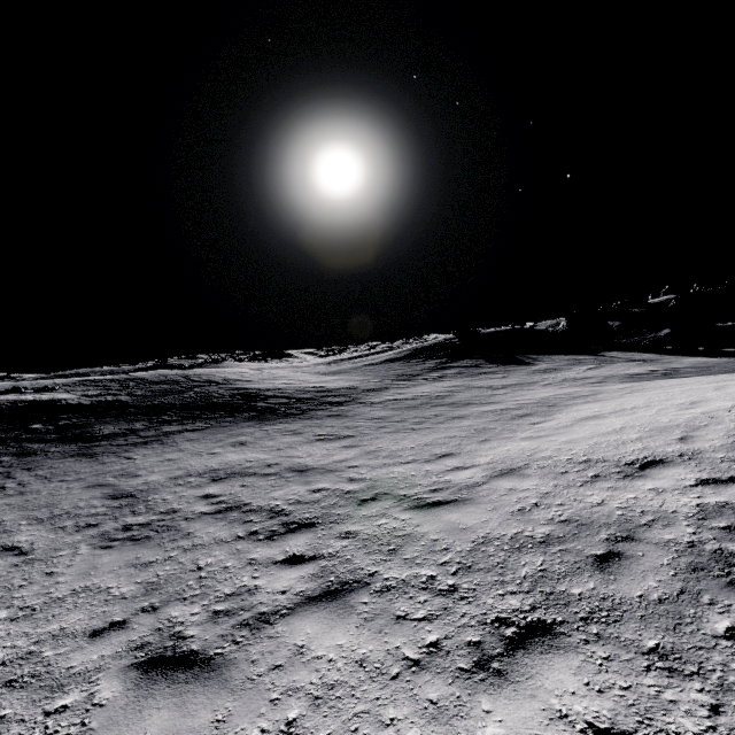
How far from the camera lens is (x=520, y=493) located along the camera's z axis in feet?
19.6

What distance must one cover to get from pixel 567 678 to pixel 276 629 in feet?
9.20

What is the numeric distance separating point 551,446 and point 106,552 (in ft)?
29.1

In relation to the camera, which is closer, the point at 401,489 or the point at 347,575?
the point at 347,575

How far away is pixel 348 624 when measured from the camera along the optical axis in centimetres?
385

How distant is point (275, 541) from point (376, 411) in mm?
9715

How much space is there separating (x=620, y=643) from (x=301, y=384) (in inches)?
883

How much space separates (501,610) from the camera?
3.65 meters

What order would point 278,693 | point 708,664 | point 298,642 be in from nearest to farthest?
point 708,664
point 278,693
point 298,642

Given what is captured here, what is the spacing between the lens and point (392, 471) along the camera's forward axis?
27.9 ft

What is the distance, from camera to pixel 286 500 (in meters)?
7.75

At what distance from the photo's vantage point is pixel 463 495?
645 cm

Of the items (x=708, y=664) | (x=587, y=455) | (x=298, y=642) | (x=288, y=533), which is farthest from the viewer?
(x=587, y=455)

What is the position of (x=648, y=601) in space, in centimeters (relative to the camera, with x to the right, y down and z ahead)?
(255, 212, 333)

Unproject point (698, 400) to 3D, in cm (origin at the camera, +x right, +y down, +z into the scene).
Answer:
(780, 77, 866)

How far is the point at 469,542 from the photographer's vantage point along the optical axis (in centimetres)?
489

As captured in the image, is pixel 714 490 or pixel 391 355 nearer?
pixel 714 490

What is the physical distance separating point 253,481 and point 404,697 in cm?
705

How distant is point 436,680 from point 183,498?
24.3 ft

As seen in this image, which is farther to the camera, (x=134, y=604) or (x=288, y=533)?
(x=288, y=533)

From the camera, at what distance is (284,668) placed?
3402 millimetres

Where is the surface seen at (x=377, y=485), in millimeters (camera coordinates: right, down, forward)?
(208, 2510, 7836)

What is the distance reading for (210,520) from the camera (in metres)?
7.22
